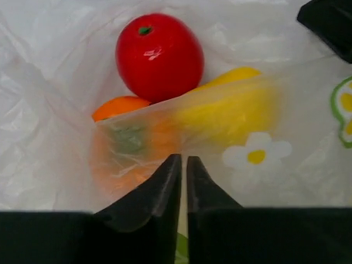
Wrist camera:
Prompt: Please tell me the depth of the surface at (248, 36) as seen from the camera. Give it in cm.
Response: 32.4 cm.

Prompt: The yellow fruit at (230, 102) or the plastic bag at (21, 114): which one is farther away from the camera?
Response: The plastic bag.

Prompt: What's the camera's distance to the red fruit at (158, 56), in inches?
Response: 9.8 in.

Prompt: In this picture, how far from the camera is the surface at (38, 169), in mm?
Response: 298 mm.

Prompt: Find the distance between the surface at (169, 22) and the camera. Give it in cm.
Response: 26.1 cm.

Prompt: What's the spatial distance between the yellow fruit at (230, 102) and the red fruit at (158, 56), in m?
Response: 0.070 m.

